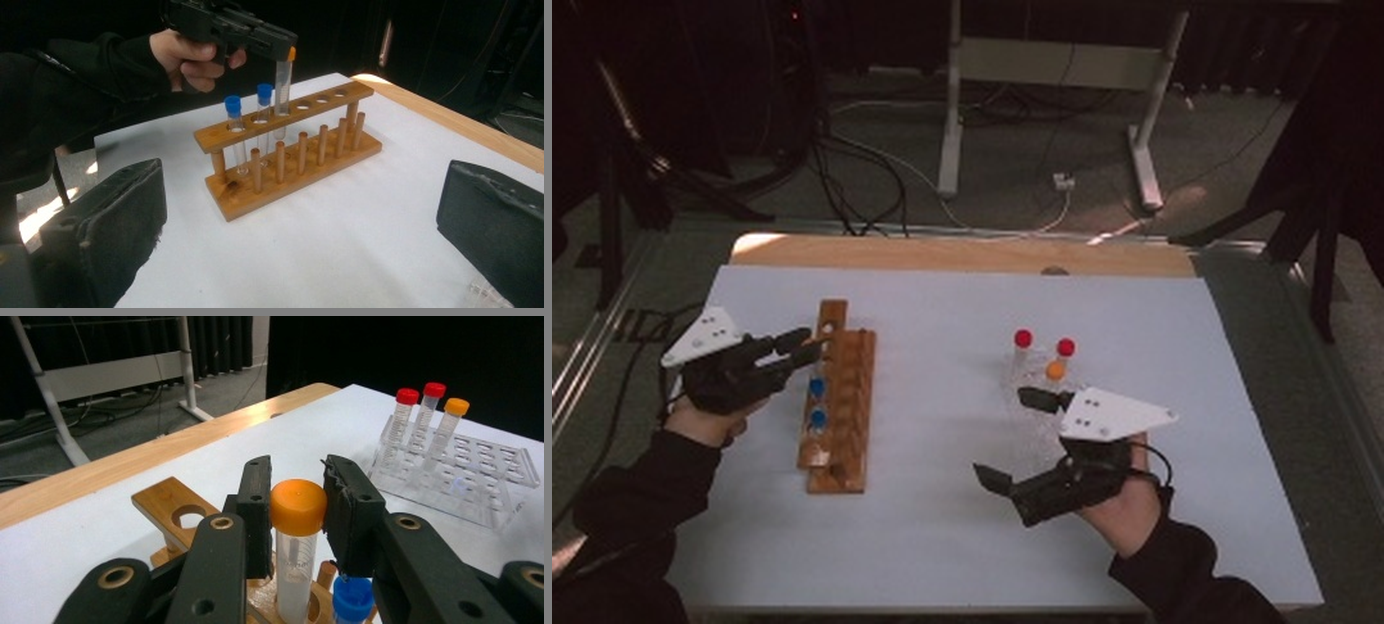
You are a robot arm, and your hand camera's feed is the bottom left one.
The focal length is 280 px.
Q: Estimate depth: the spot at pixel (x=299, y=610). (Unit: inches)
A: 4.6 in.
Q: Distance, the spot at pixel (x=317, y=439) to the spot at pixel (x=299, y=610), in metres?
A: 0.361 m.
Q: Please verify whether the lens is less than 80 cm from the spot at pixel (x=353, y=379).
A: Nope.
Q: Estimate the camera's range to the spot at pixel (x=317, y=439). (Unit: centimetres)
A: 45.4 cm.
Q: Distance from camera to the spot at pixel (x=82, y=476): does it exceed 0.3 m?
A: Yep.
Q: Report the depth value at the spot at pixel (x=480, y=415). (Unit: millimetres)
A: 980 mm.
